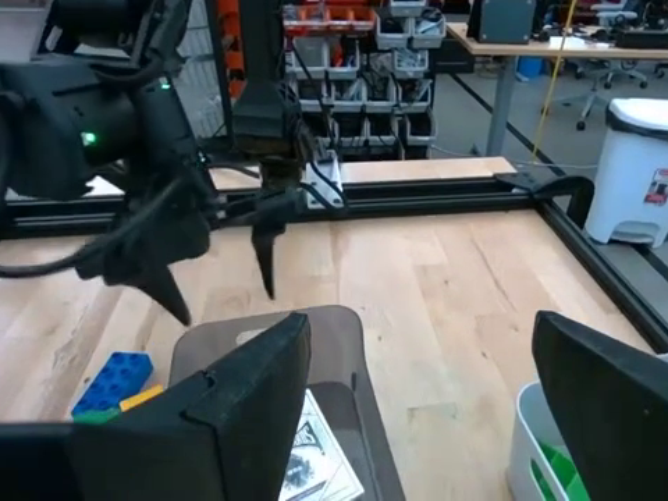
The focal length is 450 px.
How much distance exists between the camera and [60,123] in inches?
10.18

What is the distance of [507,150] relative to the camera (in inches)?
110.39

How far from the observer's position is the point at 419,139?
2223 mm

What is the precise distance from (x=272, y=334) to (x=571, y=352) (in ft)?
0.192

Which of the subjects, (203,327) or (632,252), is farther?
(632,252)

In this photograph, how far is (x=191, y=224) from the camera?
32.0cm

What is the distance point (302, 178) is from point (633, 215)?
1802 millimetres

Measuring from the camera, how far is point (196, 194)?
0.324m

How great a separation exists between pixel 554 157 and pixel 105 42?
288.6 cm

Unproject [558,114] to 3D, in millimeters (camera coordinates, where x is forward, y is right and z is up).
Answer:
(3333, 1746, 1054)

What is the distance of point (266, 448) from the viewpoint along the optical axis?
7.7cm

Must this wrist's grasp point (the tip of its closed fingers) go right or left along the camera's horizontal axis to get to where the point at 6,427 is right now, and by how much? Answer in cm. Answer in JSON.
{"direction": "left", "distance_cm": 4.6}

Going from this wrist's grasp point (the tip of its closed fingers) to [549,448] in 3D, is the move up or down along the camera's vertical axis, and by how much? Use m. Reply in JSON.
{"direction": "down", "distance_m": 0.124}

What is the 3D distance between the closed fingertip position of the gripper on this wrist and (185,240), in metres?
0.249

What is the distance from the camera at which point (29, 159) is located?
0.881 feet

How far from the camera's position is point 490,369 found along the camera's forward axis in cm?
40.3

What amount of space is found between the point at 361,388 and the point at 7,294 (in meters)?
0.411

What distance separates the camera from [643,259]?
71.95 inches

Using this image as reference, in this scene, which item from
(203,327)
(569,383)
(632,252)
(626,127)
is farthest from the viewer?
(632,252)

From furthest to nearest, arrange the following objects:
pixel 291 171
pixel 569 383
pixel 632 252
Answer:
pixel 632 252 → pixel 291 171 → pixel 569 383

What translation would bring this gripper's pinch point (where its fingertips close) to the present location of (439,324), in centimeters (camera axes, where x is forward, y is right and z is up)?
(34.6, 8.7, -5.8)

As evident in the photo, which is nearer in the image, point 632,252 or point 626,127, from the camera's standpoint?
point 626,127

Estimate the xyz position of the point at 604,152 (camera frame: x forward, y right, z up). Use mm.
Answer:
(1809, 1154, 419)

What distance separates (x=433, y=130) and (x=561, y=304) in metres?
1.879

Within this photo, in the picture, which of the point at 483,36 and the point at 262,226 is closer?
the point at 262,226

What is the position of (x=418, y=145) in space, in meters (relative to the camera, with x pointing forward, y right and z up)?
(2.261, 0.431, 0.534)

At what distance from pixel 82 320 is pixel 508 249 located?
1.602ft
